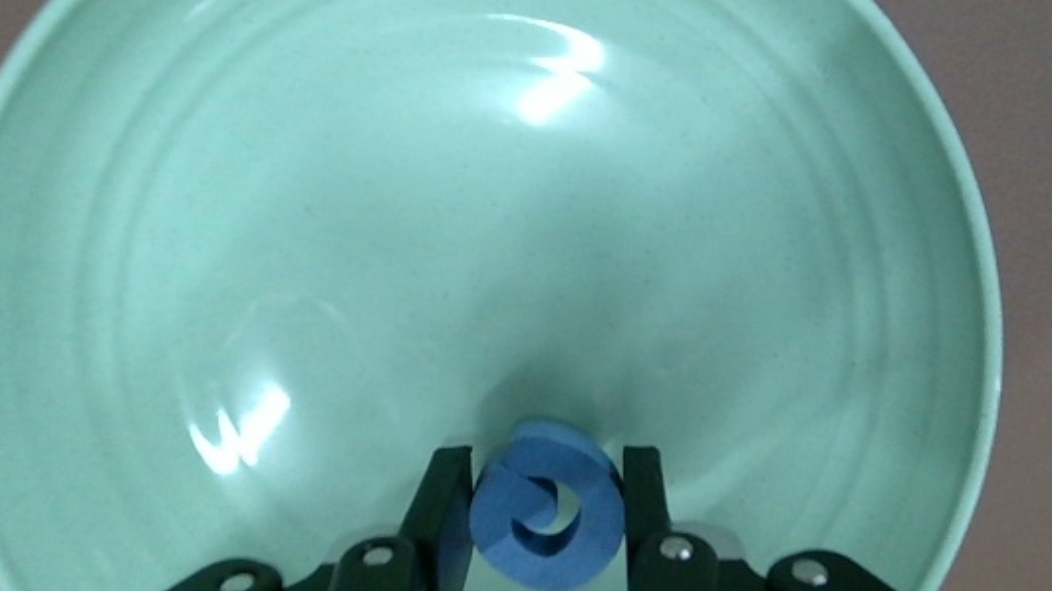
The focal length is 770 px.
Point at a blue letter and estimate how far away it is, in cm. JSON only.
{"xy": [540, 510], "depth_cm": 14.5}
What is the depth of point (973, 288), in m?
0.141
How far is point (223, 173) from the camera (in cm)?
15.8
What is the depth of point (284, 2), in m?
0.154
